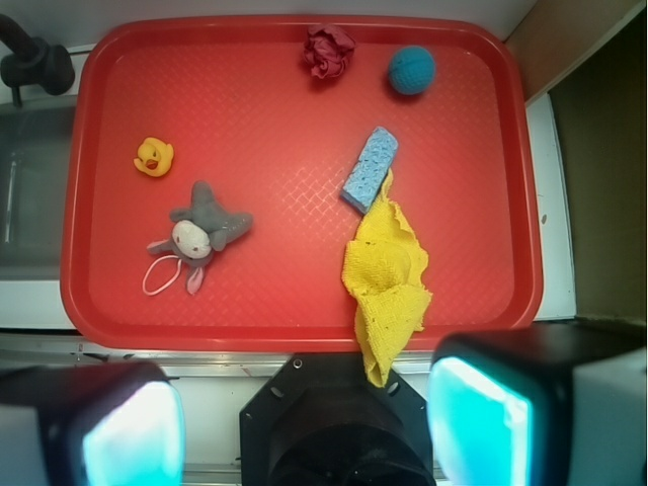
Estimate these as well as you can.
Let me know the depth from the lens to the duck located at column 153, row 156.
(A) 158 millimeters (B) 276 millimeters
(B) 276 millimeters
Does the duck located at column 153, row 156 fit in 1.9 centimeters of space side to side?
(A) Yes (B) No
(B) No
